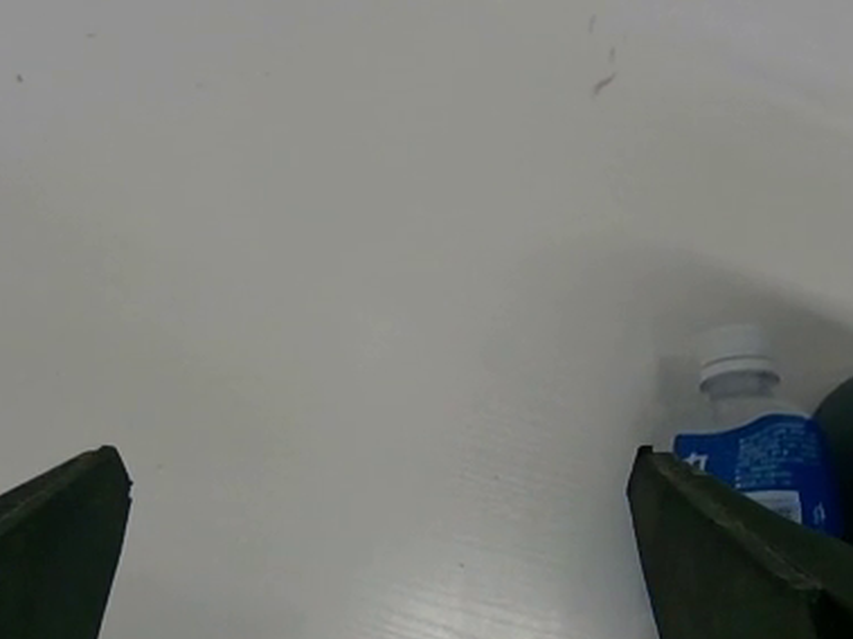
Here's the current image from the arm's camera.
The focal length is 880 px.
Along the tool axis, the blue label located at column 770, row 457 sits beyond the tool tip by 0.104 meters.
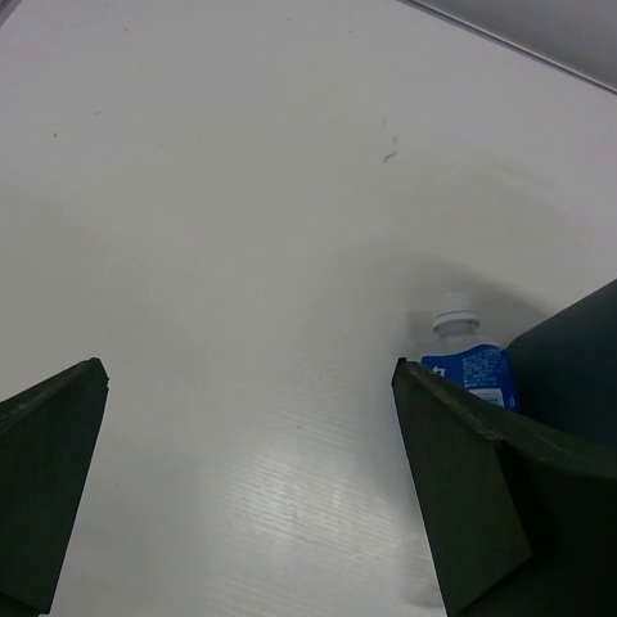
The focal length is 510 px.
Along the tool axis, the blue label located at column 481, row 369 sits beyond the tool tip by 0.098 meters.
